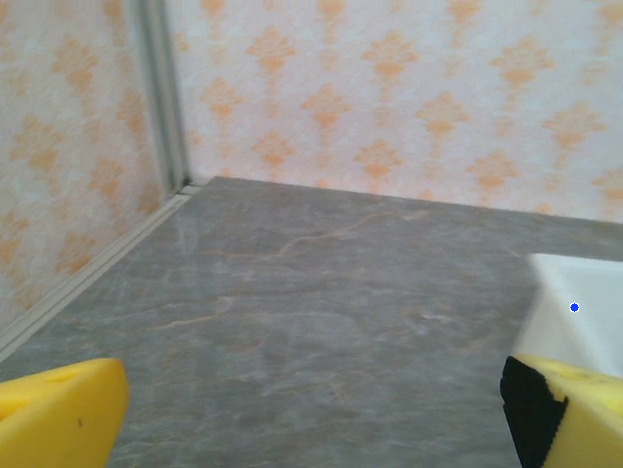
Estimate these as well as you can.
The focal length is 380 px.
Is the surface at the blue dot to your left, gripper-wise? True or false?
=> false
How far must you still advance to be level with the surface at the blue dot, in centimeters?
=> 9.5 centimeters
